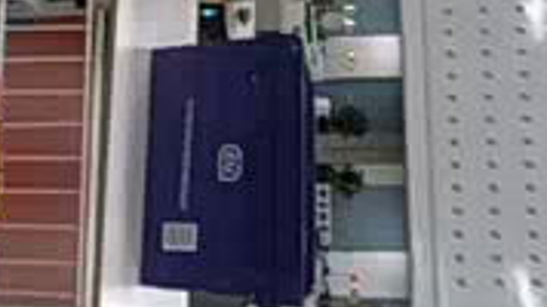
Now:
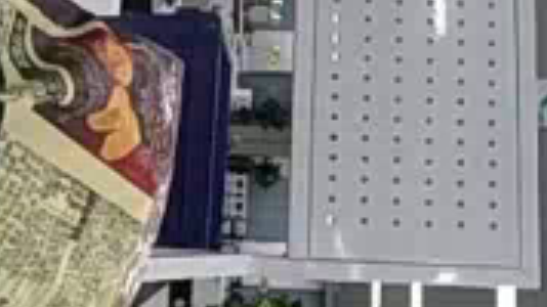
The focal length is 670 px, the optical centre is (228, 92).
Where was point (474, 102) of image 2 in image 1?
out of view
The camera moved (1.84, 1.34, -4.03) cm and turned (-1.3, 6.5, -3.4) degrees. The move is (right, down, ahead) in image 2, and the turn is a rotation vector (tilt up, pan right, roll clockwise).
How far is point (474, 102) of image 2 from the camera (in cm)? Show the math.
In image 1: out of view, so can't triangulate
Depth ≈ 51.0 cm
